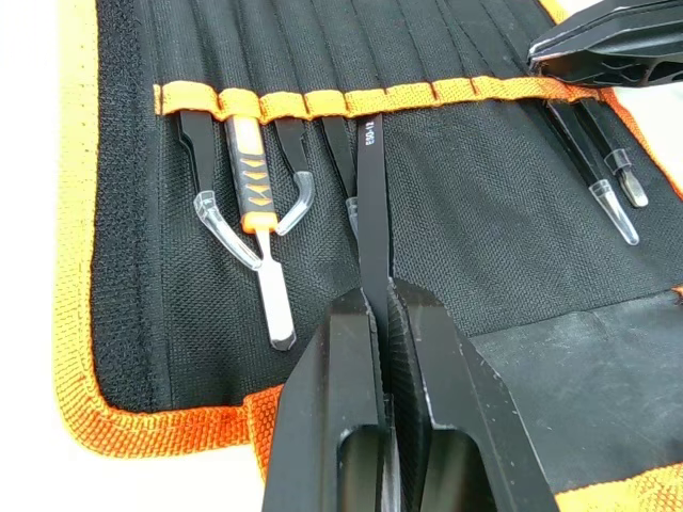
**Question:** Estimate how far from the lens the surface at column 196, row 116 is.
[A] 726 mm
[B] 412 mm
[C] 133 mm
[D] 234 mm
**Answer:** C

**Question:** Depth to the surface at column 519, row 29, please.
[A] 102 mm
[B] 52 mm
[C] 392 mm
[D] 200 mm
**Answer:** D

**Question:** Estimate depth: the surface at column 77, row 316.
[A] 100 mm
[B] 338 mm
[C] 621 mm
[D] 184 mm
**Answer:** A

